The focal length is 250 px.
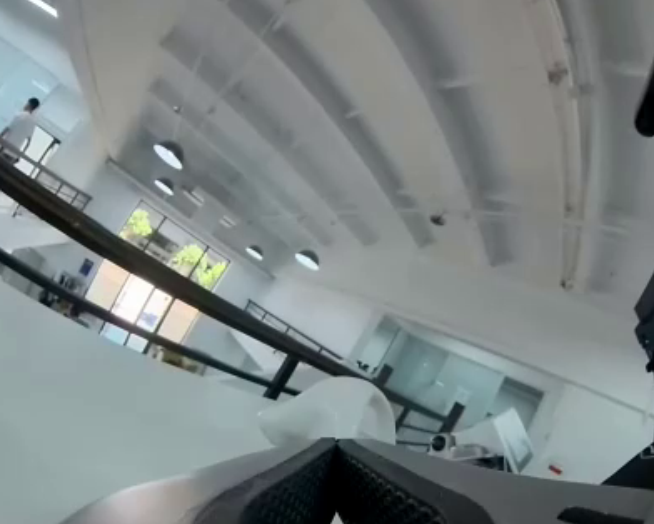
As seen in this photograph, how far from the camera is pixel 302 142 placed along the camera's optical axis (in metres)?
4.397

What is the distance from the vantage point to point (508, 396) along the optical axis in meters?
3.832

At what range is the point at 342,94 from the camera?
3271mm

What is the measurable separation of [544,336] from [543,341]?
0.274 feet

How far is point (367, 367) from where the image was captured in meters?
4.989

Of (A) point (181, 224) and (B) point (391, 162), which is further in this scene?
(A) point (181, 224)

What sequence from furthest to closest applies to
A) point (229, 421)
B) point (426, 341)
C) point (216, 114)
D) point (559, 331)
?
point (426, 341)
point (216, 114)
point (559, 331)
point (229, 421)

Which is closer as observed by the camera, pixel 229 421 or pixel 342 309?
pixel 229 421

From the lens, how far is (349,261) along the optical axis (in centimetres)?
599.0

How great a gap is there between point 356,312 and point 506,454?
5.273 metres

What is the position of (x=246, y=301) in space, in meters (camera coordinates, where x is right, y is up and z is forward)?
(-2.186, -1.008, 6.576)

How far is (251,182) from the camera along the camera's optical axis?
5434 millimetres

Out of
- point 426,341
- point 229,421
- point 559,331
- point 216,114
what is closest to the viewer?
point 229,421

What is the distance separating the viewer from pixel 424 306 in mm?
4431

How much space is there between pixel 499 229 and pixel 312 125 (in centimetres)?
325.6

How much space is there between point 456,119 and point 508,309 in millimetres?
2917

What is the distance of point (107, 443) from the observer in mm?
261

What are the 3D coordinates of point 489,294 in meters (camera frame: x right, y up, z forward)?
(2.757, -0.453, 3.836)

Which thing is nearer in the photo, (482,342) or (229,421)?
(229,421)

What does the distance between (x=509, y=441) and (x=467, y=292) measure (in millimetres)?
4541

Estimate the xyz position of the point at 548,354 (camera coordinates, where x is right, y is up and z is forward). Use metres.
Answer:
(3.273, -1.192, 2.823)

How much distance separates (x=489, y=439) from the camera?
0.598 feet

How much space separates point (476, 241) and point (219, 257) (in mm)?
5938
